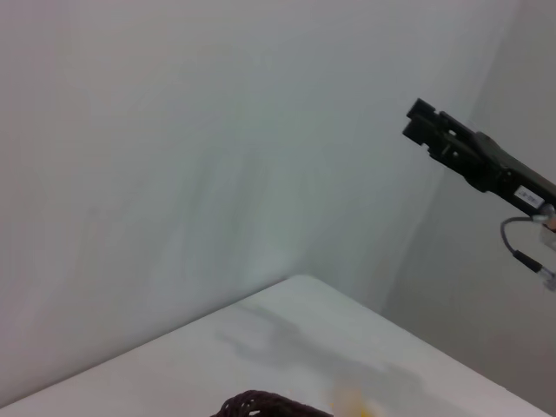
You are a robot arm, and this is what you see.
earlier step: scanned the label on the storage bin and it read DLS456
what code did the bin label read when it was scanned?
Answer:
DLS456
delta depth the spot near column 352, row 402 vs pixel column 80, row 398 (centimeters)?
Answer:
11
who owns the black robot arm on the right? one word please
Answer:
unknown
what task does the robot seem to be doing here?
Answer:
unclear, maybe tabletop manipulation
What is the distance between the camera and pixel column 184, row 54 (centimeters)?
Answer:
42
Looking at this photo, would you say pixel column 109, row 78 is nearer to the camera than pixel column 98, row 313? (yes/no)
Answer:
Yes
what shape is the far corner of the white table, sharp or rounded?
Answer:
slightly rounded
